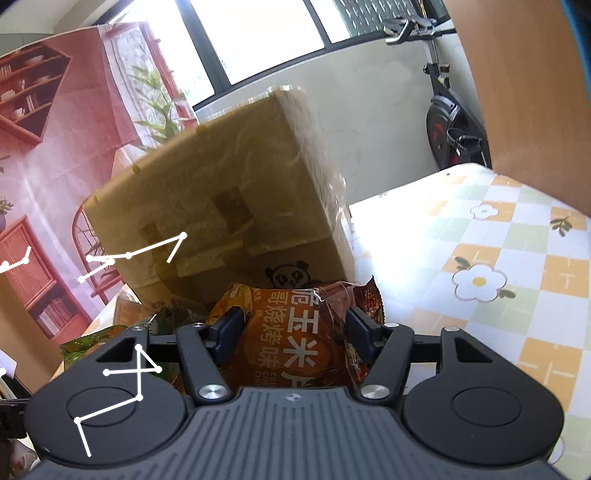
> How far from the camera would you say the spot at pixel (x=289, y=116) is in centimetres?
20.8 centimeters.
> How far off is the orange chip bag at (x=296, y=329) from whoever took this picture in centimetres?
12.2 centimeters.
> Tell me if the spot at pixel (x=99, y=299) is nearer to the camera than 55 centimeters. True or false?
False.
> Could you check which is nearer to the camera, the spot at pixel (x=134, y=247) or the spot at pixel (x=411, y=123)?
The spot at pixel (x=134, y=247).
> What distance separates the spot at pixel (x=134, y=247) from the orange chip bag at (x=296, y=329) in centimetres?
27.0 centimeters.
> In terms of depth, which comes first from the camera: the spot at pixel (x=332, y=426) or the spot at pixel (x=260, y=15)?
The spot at pixel (x=332, y=426).
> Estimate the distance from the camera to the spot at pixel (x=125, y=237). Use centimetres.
29.9 centimeters.
